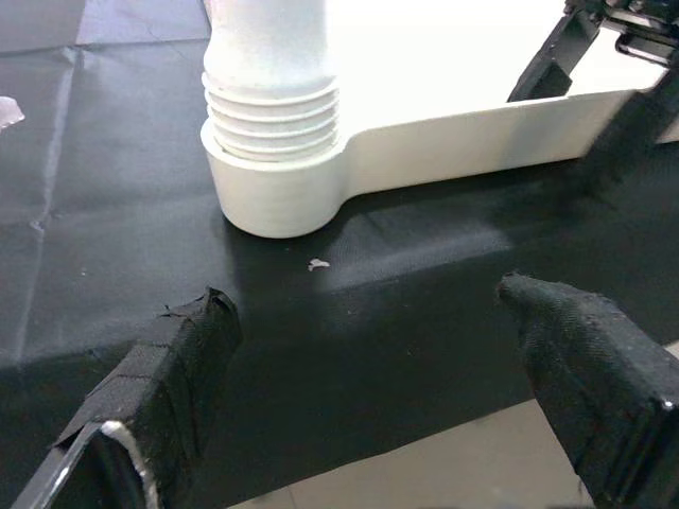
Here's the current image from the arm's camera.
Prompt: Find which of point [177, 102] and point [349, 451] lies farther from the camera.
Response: Point [177, 102]

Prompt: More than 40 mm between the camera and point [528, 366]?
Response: Yep

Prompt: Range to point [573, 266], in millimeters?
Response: 193 mm

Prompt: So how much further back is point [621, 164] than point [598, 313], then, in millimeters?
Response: 108 mm

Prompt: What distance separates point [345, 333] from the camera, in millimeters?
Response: 167 mm

